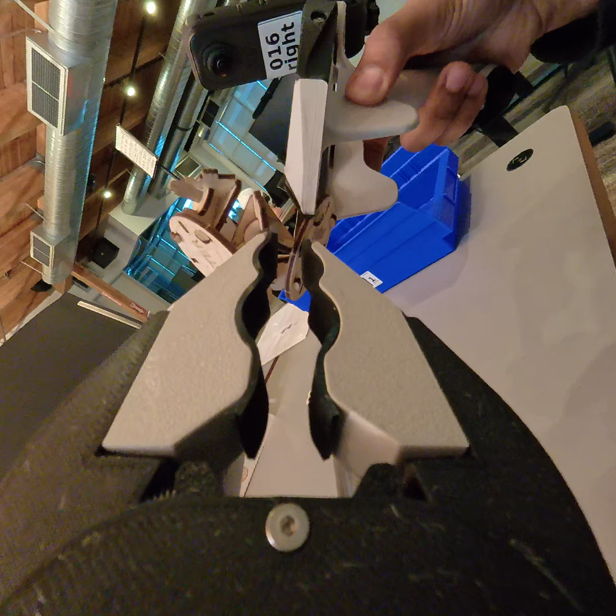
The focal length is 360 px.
1. please estimate depth for the blue bin @ (x=400, y=235)
Round it.
46 centimeters.
2. please estimate depth for the counter @ (x=517, y=315)
Round it.
32 centimeters.
3. please estimate depth for the point at (x=547, y=422)
Round it.
25 centimeters.
